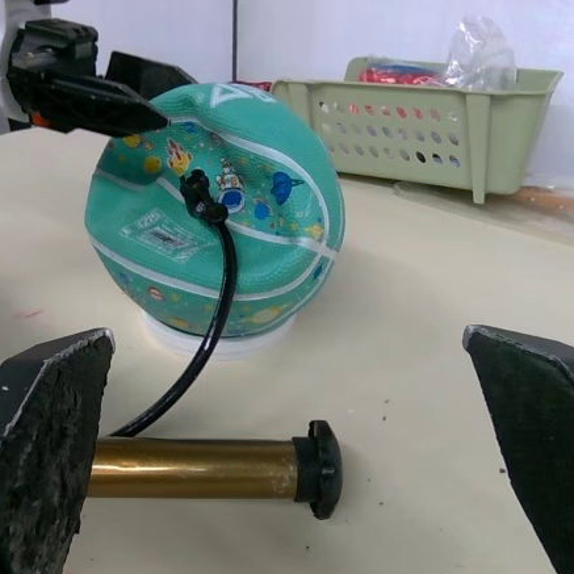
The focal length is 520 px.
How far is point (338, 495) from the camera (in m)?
0.24
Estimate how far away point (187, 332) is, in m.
0.35
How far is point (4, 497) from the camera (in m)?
0.06
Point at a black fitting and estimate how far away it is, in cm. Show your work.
Location: (317, 452)
Edges: (317, 420), (319, 519)
Apparent size = √((319 − 317)² + (519 − 420)²) = 99 px
Physical size ≈ 4.6 cm
Distance = focal length × physical size / apparent size = 520 × 4.6 / 99 = 24.2 cm
